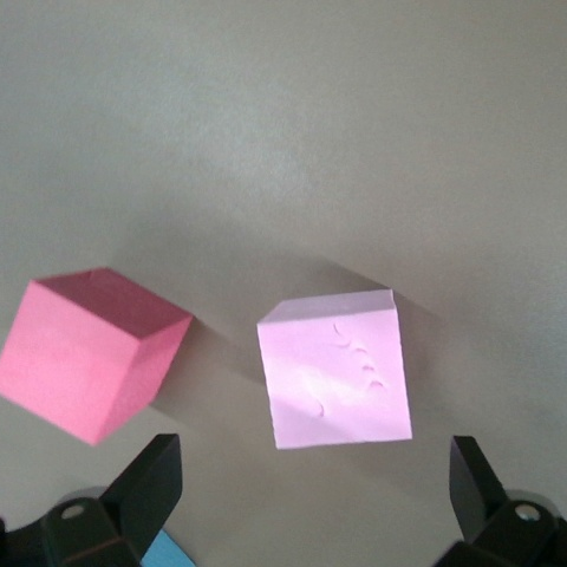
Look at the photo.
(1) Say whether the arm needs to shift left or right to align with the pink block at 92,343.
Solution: Should be left.
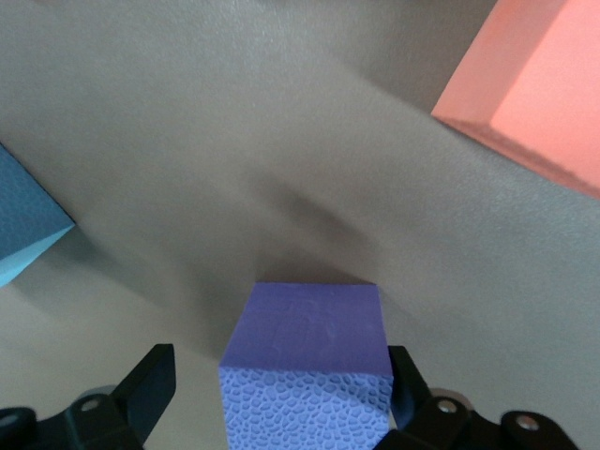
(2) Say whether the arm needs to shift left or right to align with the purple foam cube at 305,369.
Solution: Should be right.
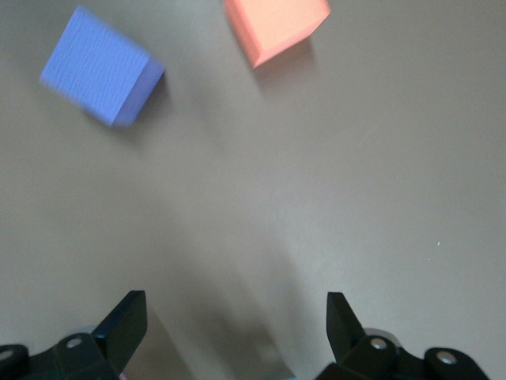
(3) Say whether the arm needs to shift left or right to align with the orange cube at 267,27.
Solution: Should be right.
